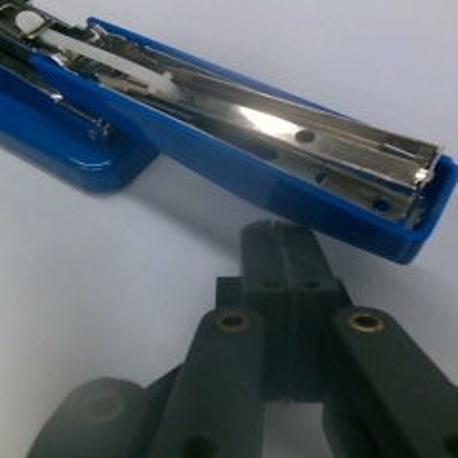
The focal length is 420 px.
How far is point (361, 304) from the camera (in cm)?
11.0
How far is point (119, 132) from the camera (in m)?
0.125
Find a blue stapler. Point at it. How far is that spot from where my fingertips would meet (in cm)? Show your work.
Where the fingertips would meet: at (268, 252), depth ≈ 11.2 cm
Blue stapler: at (86, 96), depth ≈ 11.4 cm
Forward = object depth − fingertip depth = 11.4 − 11.2 = 0.2 cm
Right of the fingertips ≈ -5.0 cm
Down from the fingertips ≈ -4.3 cm
Total distance = √(forward² + right² + down²) = √(0.2² + (-5.0)² + (-4.3)²) = 6.6 cm
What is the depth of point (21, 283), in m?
0.114
